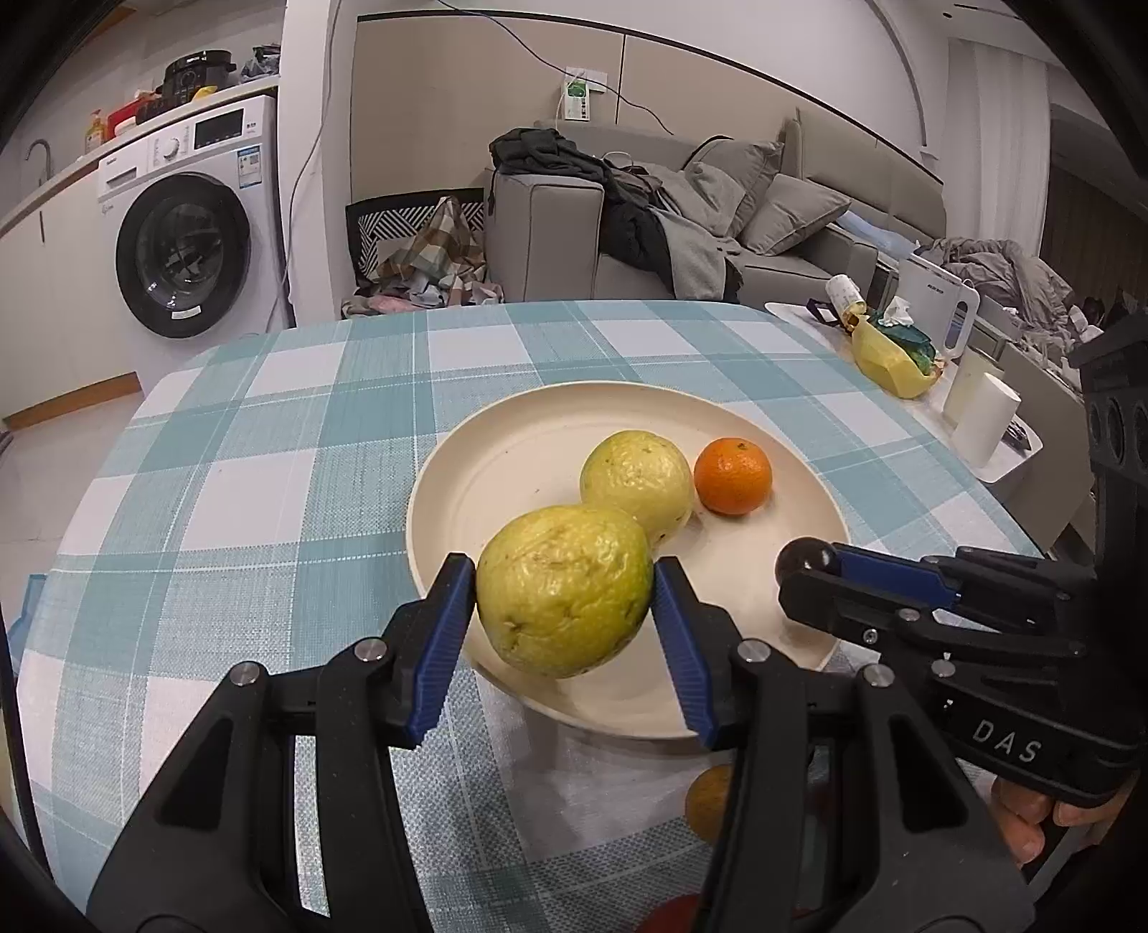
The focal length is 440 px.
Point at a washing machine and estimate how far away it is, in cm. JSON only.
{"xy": [224, 235], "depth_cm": 77.3}
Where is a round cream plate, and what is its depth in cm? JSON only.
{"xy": [516, 458], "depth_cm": 22.6}
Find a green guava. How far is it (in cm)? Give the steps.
Position in the image: (636, 471)
Edge pixels: (593, 450), (690, 513)
Size in pixels = √((690 - 593)² + (513 - 450)²) = 116 px
Physical size ≈ 4.7 cm
Depth = focal length · physical size / size in pixels = 440 · 4.7 / 116 = 17.8 cm
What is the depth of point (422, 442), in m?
0.244
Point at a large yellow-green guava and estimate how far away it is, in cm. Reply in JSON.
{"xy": [564, 581], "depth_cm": 9.9}
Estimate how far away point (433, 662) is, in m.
0.079
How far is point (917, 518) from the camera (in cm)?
21.9
